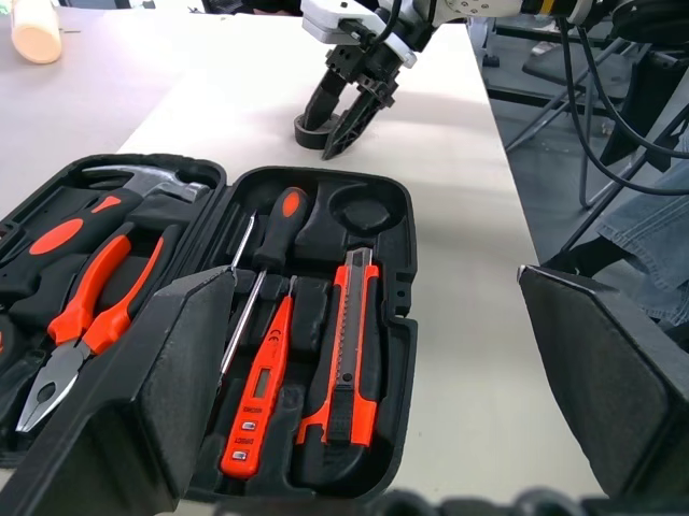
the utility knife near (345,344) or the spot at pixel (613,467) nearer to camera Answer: spot at pixel (613,467)
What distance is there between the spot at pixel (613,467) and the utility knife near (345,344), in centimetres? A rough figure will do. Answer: 17
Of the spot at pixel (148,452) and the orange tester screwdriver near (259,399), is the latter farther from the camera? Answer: Yes
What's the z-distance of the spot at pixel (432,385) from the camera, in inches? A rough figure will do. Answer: 10
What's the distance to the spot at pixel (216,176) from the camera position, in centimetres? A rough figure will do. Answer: 34
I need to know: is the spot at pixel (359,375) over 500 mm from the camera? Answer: No
